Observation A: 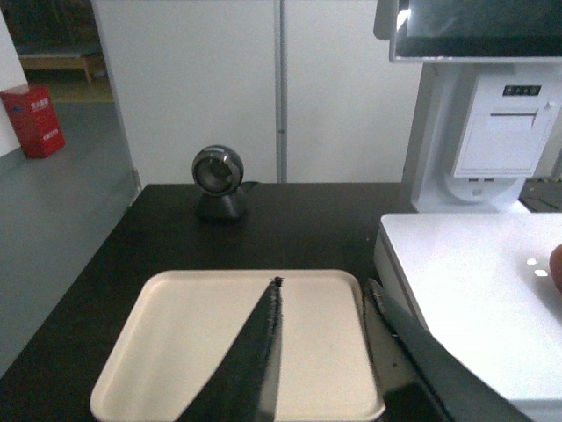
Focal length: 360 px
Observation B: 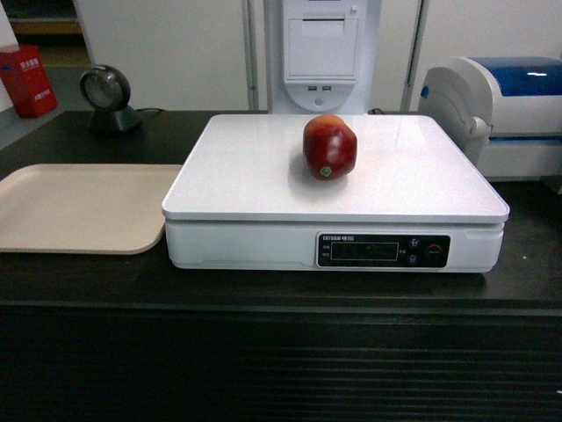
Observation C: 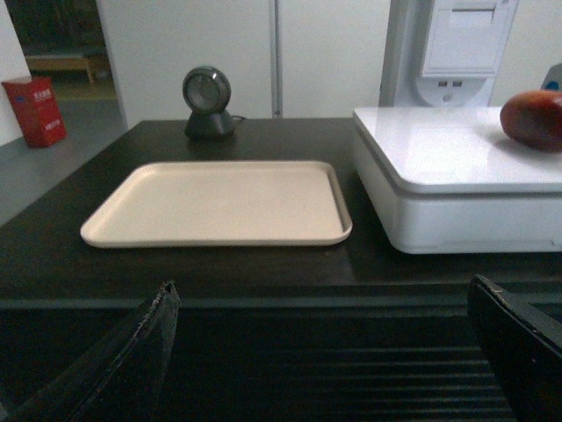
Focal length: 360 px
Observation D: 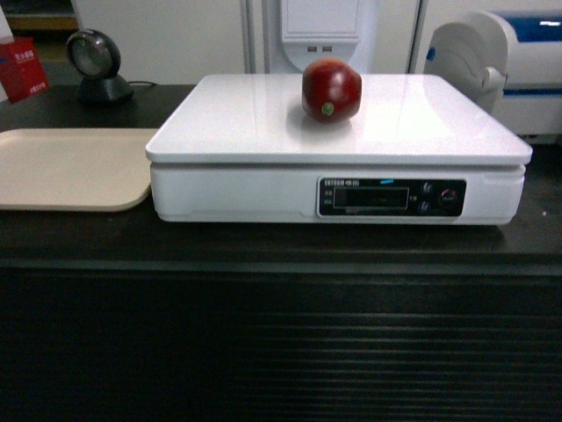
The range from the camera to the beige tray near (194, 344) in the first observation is 42.1 cm.
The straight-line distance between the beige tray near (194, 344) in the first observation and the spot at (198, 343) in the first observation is 0.4 cm.
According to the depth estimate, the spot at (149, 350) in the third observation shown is 8.2 cm from the camera.
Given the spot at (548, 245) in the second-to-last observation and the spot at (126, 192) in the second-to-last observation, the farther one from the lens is the spot at (126, 192) in the second-to-last observation.
